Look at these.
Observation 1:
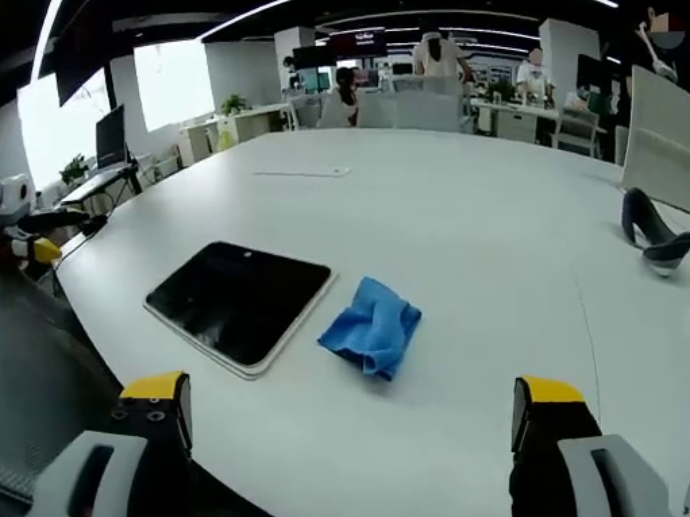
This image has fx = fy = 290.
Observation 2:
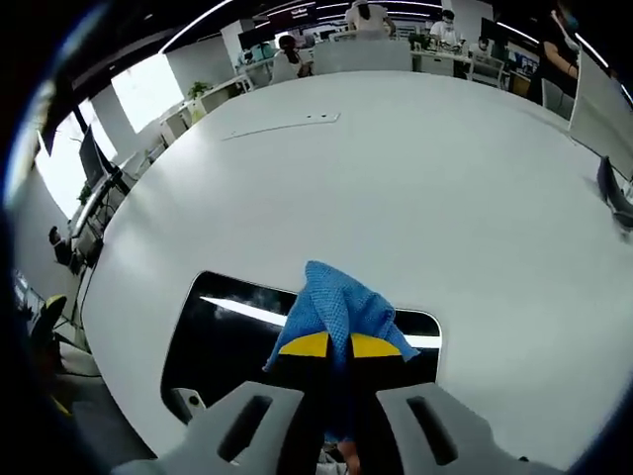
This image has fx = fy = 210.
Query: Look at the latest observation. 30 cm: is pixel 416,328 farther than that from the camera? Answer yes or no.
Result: no
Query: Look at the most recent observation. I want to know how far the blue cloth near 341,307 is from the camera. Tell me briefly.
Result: It's roughly 10.6 cm from the lens.
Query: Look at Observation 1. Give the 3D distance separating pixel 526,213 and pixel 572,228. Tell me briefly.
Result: Straight line: 9.2 cm.
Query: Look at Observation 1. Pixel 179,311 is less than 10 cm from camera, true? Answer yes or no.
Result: no
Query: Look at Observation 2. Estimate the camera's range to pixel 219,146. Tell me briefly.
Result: 40.7 cm from the camera.
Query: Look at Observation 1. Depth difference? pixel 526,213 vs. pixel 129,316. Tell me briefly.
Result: 12.0 cm, approximately.
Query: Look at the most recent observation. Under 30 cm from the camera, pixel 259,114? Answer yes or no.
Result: no
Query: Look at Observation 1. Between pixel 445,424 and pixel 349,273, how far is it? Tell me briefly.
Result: 20.6 cm
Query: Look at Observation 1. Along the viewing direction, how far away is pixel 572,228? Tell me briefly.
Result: Close to 36.8 cm.
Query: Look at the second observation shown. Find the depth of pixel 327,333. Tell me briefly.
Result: That's 10.1 cm.
